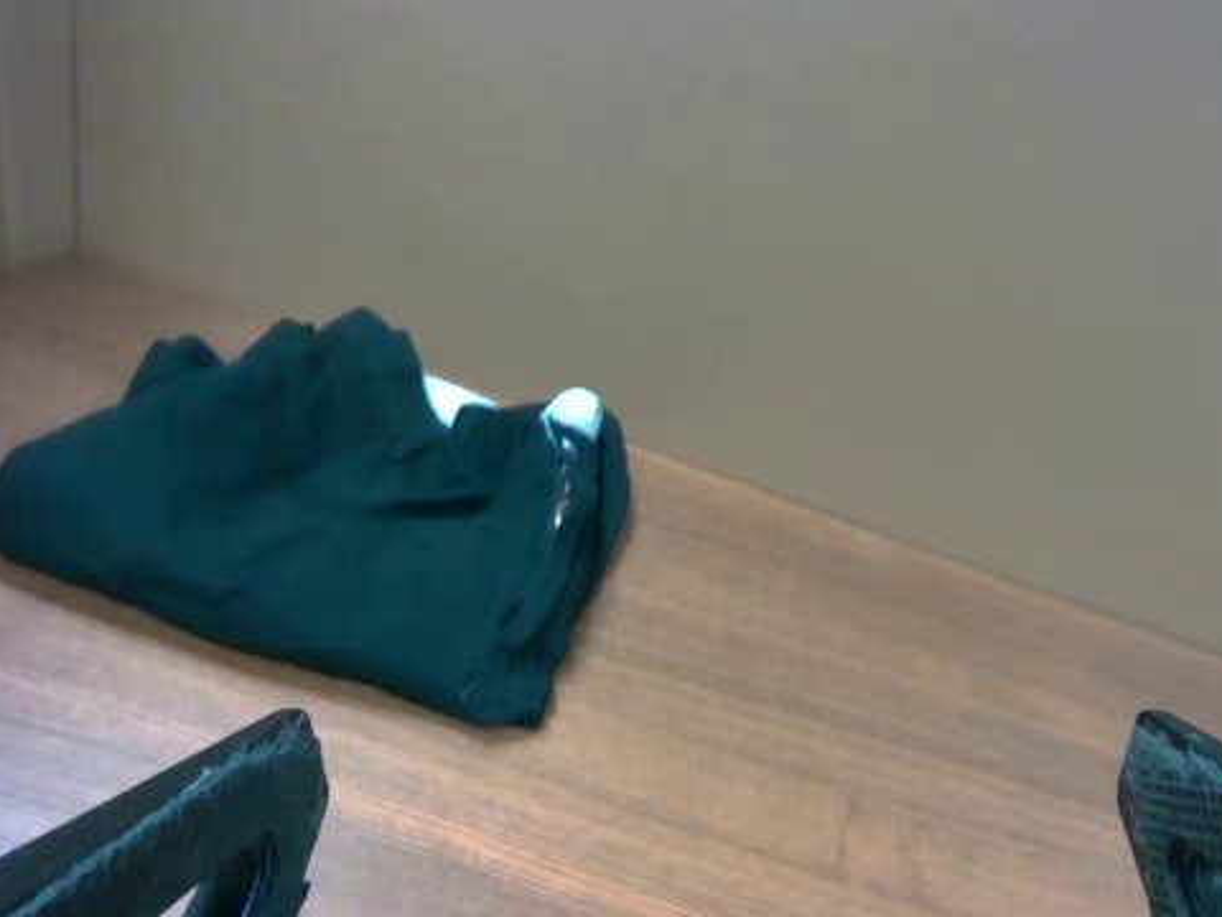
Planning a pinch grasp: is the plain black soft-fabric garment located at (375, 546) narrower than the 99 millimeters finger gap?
Nope.

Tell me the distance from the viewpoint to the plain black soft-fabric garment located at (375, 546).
Approximately 394 millimeters.

